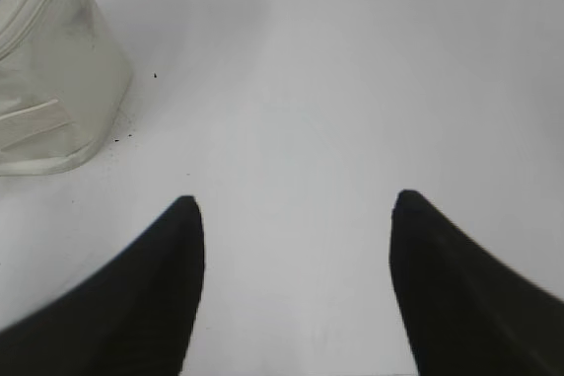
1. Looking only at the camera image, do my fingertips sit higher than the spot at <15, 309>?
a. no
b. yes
b. yes
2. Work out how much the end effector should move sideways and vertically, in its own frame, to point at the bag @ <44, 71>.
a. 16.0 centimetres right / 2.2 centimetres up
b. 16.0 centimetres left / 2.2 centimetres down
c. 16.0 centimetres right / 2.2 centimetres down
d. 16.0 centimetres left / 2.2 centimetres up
b. 16.0 centimetres left / 2.2 centimetres down
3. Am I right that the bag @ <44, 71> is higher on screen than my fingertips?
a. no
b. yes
b. yes
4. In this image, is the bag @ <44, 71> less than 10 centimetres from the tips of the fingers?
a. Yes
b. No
b. No
